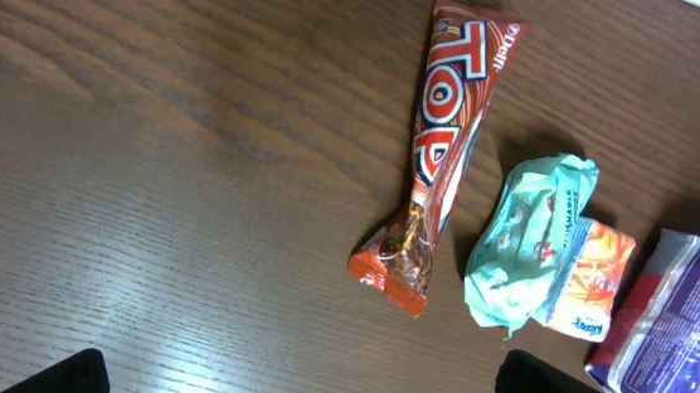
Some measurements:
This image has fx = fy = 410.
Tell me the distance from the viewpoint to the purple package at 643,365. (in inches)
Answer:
The depth is 10.6 inches.
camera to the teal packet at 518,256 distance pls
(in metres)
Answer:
Maybe 0.245 metres.
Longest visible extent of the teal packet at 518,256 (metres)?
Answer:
About 0.114 metres, I think.
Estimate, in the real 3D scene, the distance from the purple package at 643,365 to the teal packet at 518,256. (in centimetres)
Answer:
Best guess: 12.5 centimetres.
